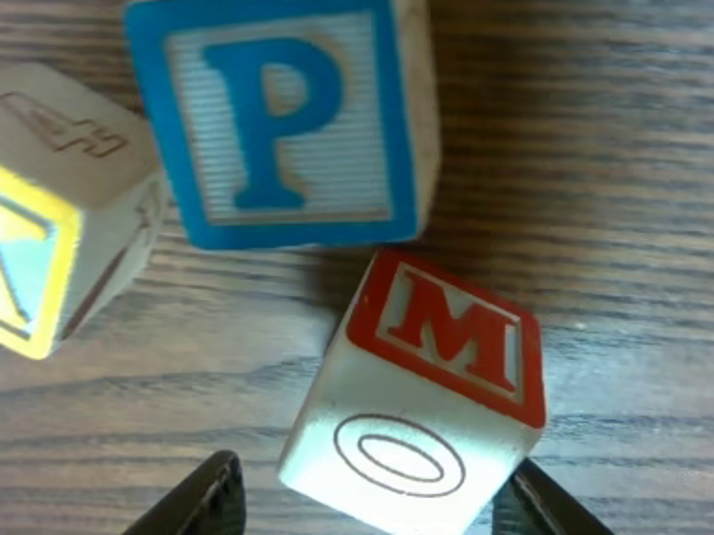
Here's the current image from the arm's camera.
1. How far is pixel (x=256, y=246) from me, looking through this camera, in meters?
0.075
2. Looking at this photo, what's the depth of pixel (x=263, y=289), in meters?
0.115
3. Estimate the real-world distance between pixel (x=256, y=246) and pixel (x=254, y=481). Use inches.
3.3
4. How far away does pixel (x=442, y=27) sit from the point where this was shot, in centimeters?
8.7
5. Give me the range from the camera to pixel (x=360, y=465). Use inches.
3.4
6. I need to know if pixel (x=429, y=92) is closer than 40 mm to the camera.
No
